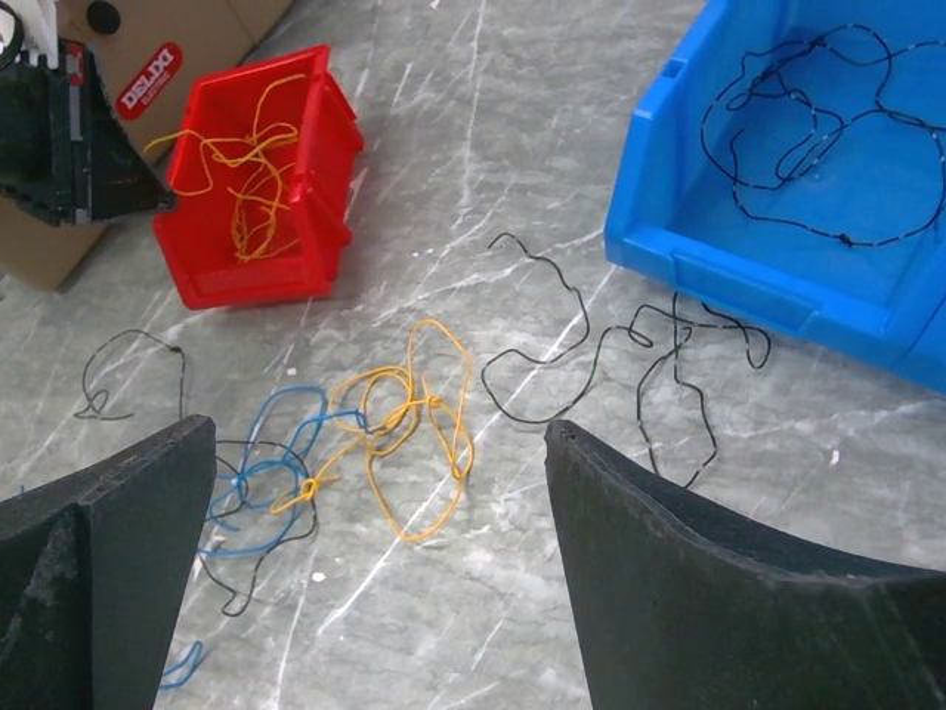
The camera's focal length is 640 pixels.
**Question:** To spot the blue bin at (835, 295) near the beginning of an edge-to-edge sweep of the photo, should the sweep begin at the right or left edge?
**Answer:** Right.

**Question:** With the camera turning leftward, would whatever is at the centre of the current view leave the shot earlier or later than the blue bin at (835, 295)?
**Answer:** Later.

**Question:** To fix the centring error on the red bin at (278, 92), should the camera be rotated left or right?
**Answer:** Left.

